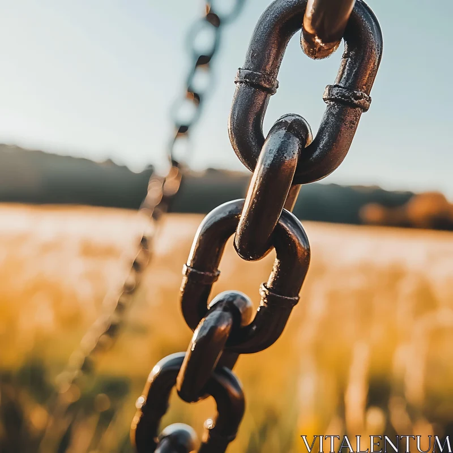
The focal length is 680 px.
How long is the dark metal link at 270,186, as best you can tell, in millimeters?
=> Approximately 52 mm.
